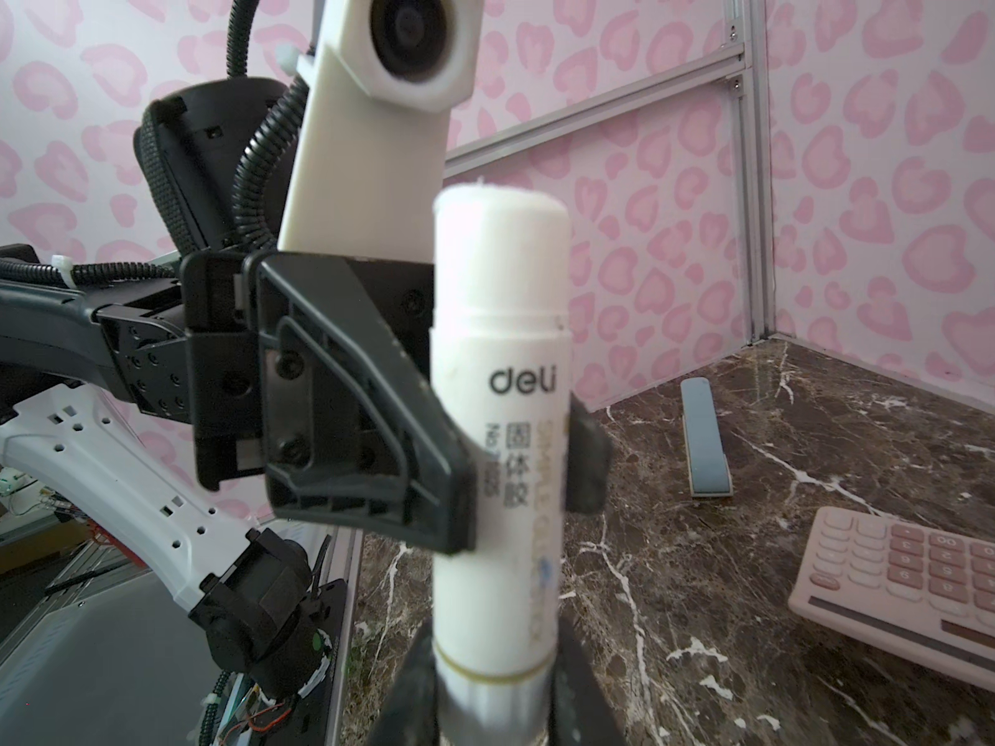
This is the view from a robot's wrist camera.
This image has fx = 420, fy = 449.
Which of the pink calculator at pixel (922,592) or the white glue stick at pixel (503,231) could the wrist camera touch with a shorter straight move? Format: JSON
Answer:
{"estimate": "the white glue stick"}
A robot reported the pink calculator at pixel (922,592) as the less distant object compared with the white glue stick at pixel (503,231). Was that report accurate? Format: JSON
Answer:
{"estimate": "no"}
A curtain drawn sideways across the camera's view hides the white glue stick at pixel (503,231) sooner than the pink calculator at pixel (922,592). Was it drawn from the left or right? Format: JSON
Answer:
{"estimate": "left"}
Seen from behind a backlit sign showing this photo, does the pink calculator at pixel (922,592) appear to the right or left of the white glue stick at pixel (503,231)? Format: JSON
Answer:
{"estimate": "left"}
